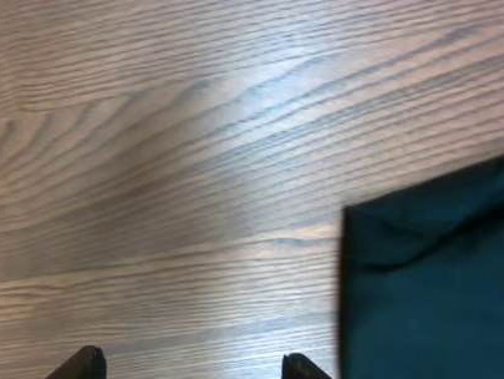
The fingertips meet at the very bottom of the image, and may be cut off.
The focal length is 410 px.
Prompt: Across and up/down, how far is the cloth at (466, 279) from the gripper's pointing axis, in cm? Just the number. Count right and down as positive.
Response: 19.9, 9.4

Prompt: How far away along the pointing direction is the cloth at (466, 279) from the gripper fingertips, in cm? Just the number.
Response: 17.7

